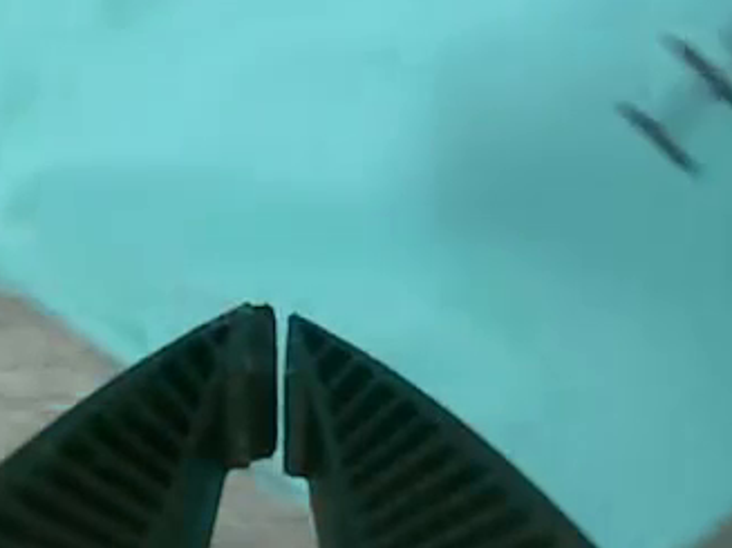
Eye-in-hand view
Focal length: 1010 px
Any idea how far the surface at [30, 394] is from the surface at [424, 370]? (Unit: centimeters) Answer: 7.7
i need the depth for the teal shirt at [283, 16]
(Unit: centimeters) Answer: 17.3
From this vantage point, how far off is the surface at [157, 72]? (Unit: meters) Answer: 0.175
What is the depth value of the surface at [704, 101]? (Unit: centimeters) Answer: 18.6
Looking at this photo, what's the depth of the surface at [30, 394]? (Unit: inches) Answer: 7.8
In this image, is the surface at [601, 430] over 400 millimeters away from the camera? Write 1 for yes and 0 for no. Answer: 0
